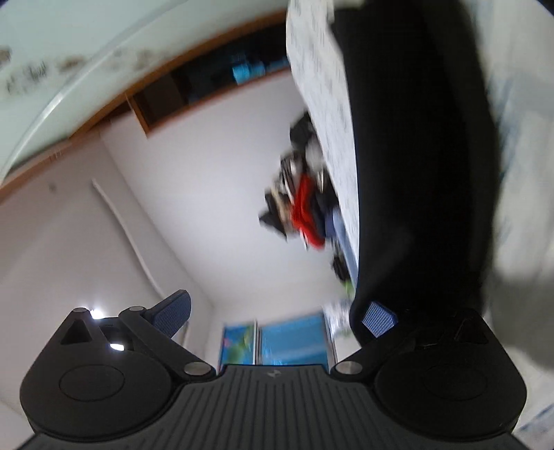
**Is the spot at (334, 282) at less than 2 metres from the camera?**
No.

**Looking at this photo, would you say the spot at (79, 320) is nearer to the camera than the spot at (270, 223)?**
Yes.

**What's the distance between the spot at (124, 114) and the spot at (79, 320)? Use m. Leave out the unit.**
2.91

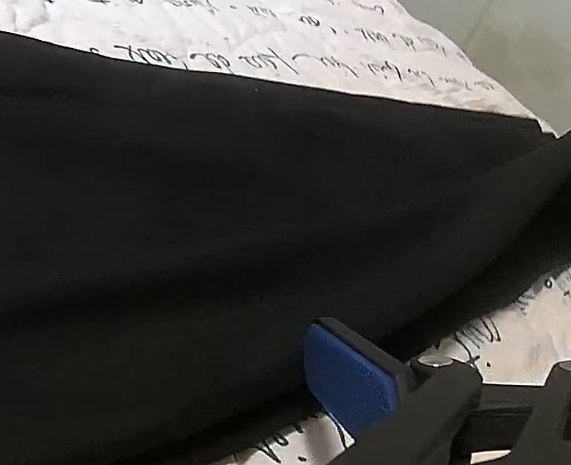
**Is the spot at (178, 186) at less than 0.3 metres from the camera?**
Yes.

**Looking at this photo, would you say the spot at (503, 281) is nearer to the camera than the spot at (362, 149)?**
Yes.

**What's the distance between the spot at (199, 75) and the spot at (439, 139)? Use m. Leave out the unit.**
0.15

